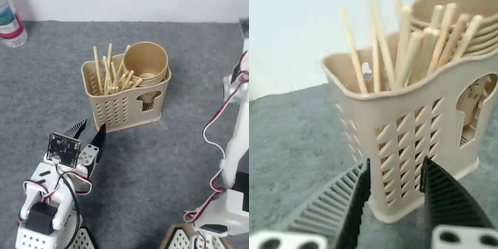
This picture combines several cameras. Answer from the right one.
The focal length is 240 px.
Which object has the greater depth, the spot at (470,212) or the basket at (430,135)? The basket at (430,135)
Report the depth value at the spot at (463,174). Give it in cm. 23.9cm
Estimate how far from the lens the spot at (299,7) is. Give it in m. 0.384m
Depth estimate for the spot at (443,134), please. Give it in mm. 198mm
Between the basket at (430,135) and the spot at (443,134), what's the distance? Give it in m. 0.015m
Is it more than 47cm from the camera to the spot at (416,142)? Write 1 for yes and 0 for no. 0
